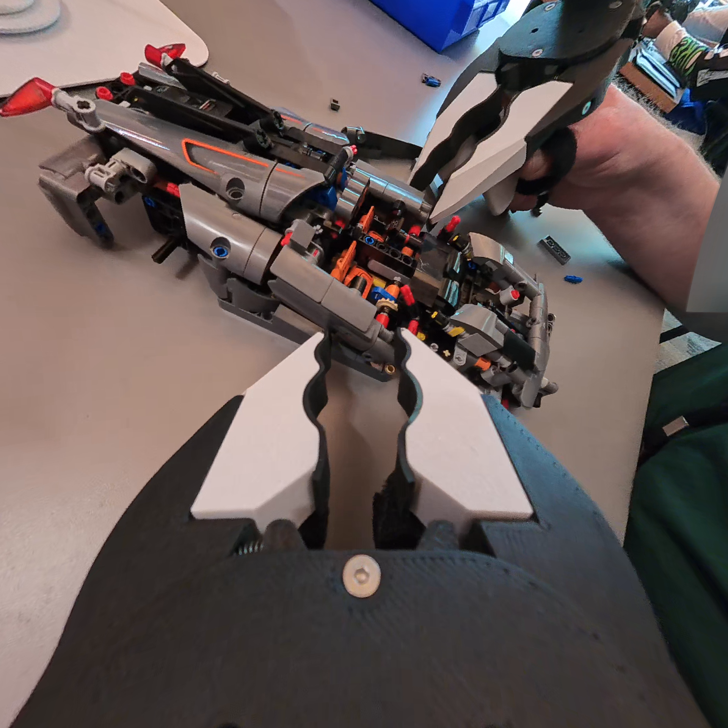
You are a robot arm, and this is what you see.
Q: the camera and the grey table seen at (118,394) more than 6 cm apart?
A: yes
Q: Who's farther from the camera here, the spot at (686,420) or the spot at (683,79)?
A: the spot at (683,79)
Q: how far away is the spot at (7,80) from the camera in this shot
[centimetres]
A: 17 cm
